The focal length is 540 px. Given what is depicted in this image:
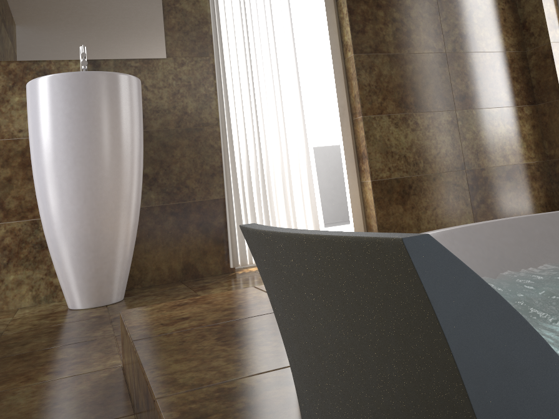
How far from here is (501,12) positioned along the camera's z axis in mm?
3302

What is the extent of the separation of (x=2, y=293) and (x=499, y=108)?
2.83m

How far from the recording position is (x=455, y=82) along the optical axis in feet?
10.4

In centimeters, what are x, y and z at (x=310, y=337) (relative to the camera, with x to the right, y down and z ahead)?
(3, 10, 48)

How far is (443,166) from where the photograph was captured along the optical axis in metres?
3.12

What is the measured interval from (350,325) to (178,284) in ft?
7.30

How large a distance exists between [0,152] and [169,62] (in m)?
0.85

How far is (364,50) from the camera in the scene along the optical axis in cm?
296

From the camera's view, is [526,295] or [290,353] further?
[526,295]

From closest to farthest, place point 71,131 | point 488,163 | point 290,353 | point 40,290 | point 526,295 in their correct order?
point 290,353, point 526,295, point 71,131, point 40,290, point 488,163

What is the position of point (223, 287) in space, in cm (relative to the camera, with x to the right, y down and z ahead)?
(-23, 31, 232)

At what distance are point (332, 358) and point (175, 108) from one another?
2309 millimetres

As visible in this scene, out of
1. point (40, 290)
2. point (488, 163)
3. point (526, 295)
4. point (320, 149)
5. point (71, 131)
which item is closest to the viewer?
point (526, 295)

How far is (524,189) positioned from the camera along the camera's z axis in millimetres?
3318

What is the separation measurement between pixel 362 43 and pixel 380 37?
0.13m

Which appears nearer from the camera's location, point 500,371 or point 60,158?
point 500,371

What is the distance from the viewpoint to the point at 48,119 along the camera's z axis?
2.05 metres

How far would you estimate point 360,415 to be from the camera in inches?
16.9

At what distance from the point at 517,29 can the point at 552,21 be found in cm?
22

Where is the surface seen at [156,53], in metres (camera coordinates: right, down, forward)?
(-0.60, -0.76, 2.56)

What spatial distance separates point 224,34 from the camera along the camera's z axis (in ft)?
8.72

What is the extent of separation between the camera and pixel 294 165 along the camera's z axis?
2.80 meters

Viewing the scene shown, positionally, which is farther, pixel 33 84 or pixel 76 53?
pixel 76 53
